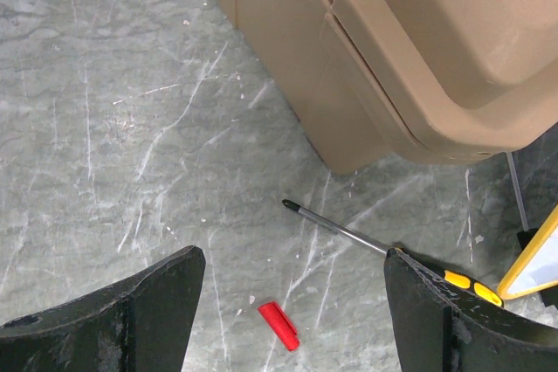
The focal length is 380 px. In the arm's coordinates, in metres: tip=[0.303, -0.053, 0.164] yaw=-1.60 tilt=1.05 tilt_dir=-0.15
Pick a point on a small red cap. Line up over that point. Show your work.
Small red cap: at (278, 326)
Going straight down, the gripper lands at: (261, 261)
Error right in the picture ≈ 0.012 m
Error up in the picture ≈ -0.049 m
Picture right, in the arm's axes = (cos(yaw), sin(yaw)) = (cos(-1.60), sin(-1.60)) = (-0.029, -1.000)
Picture up, in the arm's axes = (-sin(yaw), cos(yaw)) = (1.000, -0.029)
Move = error right × picture right + error up × picture up = 0.012 × (-0.029, -1.000) + (-0.049) × (1.000, -0.029) = (-0.049, -0.011) m
Target = tip + move = (0.303, -0.053) + (-0.049, -0.011) = (0.254, -0.064) m
Length of the move = √((-0.049)² + (-0.011)²) = 0.050 m
Lined up to begin with (within 0.02 m)? 0.050 ≥ 0.02, so no
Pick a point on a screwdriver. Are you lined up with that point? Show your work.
Screwdriver: at (376, 249)
Going straight down, the gripper lands at: (261, 261)
Error right in the picture ≈ 0.094 m
Error up in the picture ≈ 0.011 m
Picture right, in the arm's axes = (cos(yaw), sin(yaw)) = (cos(-1.60), sin(-1.60)) = (-0.029, -1.000)
Picture up, in the arm's axes = (-sin(yaw), cos(yaw)) = (1.000, -0.029)
Move = error right × picture right + error up × picture up = 0.094 × (-0.029, -1.000) + 0.011 × (1.000, -0.029) = (0.008, -0.094) m
Target = tip + move = (0.303, -0.053) + (0.008, -0.094) = (0.311, -0.147) m
Length of the move = √(0.008² + (-0.094)²) = 0.094 m
Lined up (within 0.02 m)? 0.094 ≥ 0.02, so no
